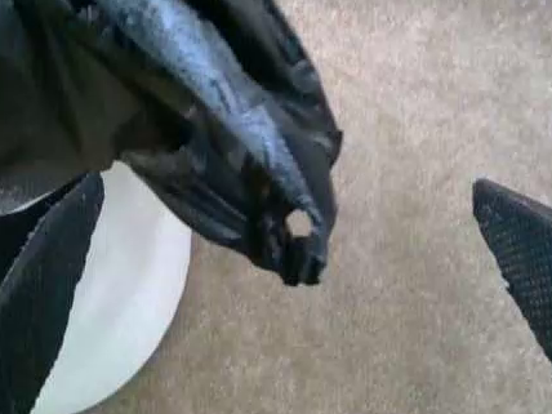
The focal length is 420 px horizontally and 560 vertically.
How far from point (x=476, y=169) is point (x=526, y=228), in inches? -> 12.9 inches.
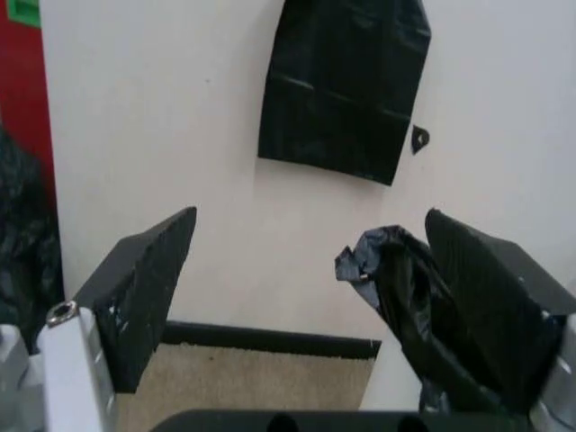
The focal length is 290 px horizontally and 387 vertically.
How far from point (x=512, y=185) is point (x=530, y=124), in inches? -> 4.6 inches.
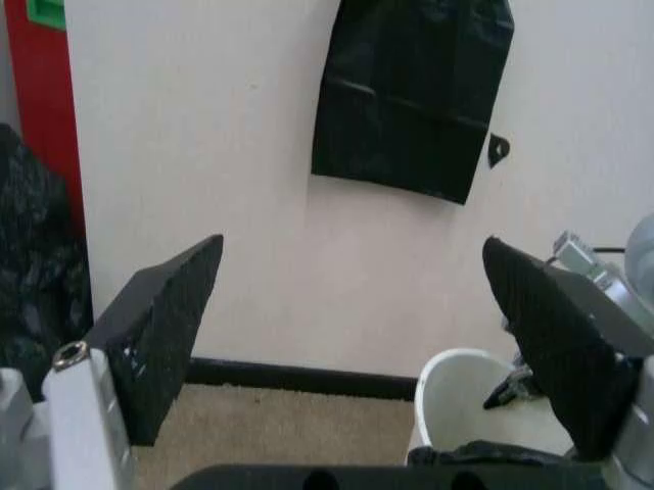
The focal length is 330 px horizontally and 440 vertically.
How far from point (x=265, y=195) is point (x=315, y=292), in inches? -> 7.6 inches.
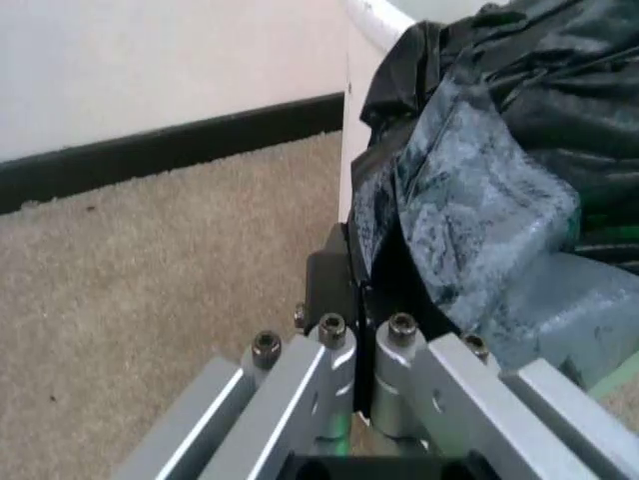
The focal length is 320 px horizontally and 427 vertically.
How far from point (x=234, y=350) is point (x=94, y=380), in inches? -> 5.3 inches.
